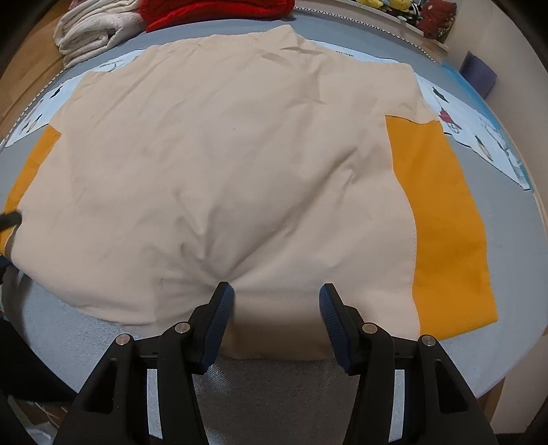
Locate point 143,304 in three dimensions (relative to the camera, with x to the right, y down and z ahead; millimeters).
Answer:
(-89, 49, 118)

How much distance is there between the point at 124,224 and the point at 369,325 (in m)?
0.169

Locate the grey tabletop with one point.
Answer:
[514,308]

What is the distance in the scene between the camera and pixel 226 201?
0.136 meters

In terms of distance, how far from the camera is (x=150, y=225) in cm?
13.1

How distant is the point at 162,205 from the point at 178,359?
0.110 meters

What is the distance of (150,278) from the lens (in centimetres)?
12.3

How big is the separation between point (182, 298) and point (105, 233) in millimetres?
85

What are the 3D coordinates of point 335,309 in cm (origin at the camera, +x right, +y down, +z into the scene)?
(2.8, 3.6, 9.1)

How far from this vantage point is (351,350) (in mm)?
67

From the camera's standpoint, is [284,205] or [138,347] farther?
[284,205]

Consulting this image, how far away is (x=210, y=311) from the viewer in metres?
0.090

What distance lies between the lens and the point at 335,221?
5.52 inches

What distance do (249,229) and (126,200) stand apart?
0.103 metres

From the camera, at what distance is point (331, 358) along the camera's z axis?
119 mm

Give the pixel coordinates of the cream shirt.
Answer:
[223,164]

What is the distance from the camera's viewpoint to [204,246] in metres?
0.131

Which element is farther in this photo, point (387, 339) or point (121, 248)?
point (121, 248)
